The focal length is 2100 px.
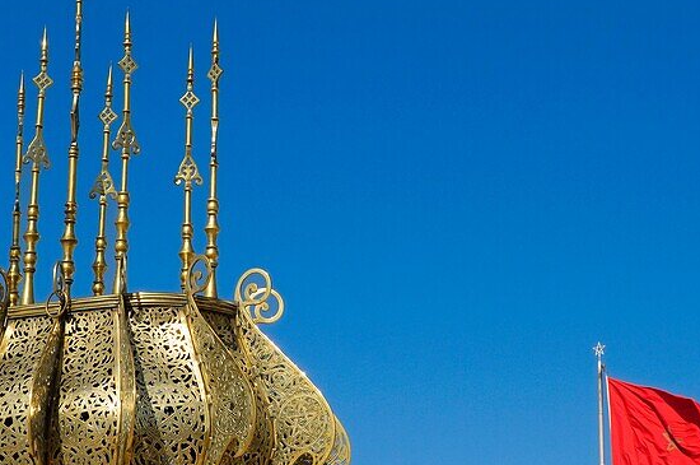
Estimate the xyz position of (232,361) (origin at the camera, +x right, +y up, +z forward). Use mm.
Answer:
(-1133, -1238, 20290)

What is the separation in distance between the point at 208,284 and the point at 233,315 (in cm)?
45

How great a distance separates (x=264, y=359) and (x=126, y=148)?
292cm

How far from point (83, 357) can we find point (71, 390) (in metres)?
0.37

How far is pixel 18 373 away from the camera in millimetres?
20021

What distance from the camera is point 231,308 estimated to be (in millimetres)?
20922

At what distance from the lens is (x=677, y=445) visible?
64.4ft

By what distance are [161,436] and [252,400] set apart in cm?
103

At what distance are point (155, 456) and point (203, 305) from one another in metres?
1.83

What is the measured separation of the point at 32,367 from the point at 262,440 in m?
2.29

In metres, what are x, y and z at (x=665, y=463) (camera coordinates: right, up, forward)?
(2.95, -2.16, 19.66)

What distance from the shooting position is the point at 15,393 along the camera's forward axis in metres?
19.9

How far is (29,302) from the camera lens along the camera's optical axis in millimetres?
21245

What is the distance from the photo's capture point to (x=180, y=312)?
2039 cm

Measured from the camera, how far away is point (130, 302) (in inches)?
806

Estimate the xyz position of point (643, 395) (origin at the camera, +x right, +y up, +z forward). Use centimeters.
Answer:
(278, -155, 1987)

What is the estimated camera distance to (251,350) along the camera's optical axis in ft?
68.0

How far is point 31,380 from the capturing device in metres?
19.9
